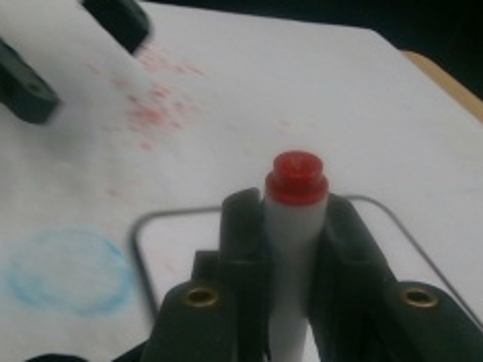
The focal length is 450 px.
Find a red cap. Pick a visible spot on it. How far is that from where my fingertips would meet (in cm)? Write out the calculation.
Where the fingertips would meet: at (281, 241), depth ≈ 11.2 cm
Red cap: at (296, 184), depth ≈ 8.3 cm
Ahead = object depth - fingertip depth = 8.3 - 11.2 = -2.9 cm
Right of the fingertips ≈ 0.1 cm
Down from the fingertips ≈ -1.2 cm
Distance = √(ahead² + right² + down²) = √((-2.9)² + 0.1² + (-1.2)²) = 3.1 cm
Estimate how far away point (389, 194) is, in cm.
29.7
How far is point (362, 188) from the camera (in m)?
0.29
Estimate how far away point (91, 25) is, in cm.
34.8
